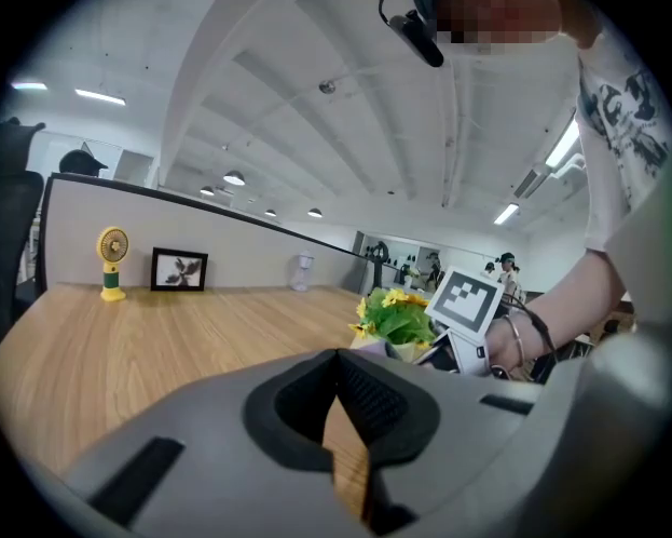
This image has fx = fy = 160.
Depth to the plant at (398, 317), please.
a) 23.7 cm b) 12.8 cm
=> a) 23.7 cm
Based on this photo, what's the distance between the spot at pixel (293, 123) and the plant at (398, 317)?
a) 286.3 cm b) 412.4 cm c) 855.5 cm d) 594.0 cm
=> b) 412.4 cm
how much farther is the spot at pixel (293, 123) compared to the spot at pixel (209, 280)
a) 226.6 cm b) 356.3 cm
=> a) 226.6 cm
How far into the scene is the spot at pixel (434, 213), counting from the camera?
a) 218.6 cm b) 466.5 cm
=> b) 466.5 cm
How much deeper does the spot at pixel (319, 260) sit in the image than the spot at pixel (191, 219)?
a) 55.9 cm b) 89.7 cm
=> a) 55.9 cm
